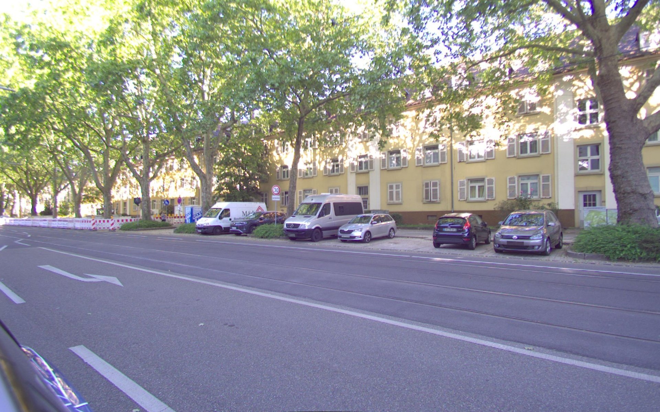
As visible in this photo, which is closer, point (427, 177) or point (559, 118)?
point (559, 118)

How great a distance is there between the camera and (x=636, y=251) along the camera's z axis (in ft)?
34.1

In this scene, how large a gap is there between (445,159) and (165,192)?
4482 cm

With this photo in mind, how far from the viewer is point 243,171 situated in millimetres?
37907

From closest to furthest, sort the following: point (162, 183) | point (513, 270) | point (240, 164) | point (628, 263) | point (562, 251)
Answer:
point (513, 270) → point (628, 263) → point (562, 251) → point (240, 164) → point (162, 183)

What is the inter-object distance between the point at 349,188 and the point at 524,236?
21661 mm

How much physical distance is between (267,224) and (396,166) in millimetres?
13143

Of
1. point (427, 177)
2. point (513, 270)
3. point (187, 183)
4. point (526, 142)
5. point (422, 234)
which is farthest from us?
point (187, 183)

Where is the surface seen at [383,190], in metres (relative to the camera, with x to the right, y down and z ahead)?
(5.26, -1.27, 30.96)

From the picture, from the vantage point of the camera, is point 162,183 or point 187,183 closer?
point 187,183

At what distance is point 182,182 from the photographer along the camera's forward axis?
172 feet

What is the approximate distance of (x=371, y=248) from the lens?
15708mm

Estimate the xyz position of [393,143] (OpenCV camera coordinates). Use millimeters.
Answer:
(6079, -5285, 30274)

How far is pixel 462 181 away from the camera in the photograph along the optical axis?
26.6 m

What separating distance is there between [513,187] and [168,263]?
911 inches

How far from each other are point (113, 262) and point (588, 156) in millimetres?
32074

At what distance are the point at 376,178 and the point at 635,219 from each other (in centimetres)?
2081

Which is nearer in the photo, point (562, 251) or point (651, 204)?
point (651, 204)

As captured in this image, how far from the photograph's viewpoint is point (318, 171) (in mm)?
35681

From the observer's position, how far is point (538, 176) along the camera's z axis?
2361cm

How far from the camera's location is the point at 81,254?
12.9m

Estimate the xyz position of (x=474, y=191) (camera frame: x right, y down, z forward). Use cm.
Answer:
(1156, -104, 2646)

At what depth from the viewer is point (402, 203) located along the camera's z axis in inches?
1170
